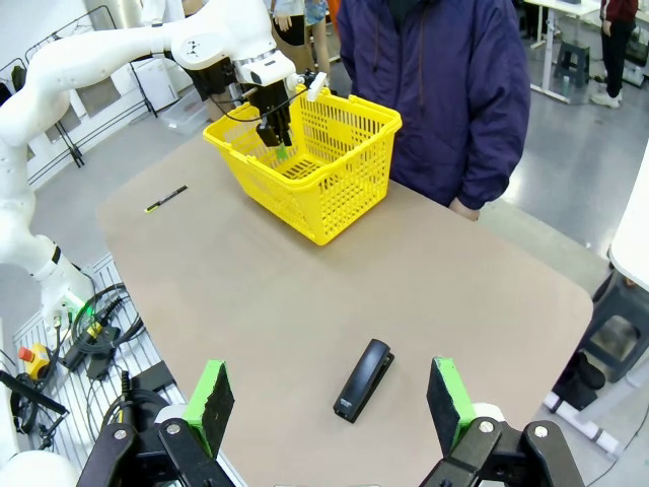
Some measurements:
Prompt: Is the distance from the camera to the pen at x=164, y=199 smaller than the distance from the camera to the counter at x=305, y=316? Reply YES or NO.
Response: NO.

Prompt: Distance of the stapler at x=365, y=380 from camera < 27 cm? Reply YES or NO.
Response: NO.

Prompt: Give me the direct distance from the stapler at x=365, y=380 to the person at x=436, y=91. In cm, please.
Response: Approximately 51.0 cm.

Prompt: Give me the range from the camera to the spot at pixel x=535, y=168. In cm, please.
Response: Approximately 205.1 cm.

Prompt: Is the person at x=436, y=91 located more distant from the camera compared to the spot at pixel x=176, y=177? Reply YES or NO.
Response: NO.

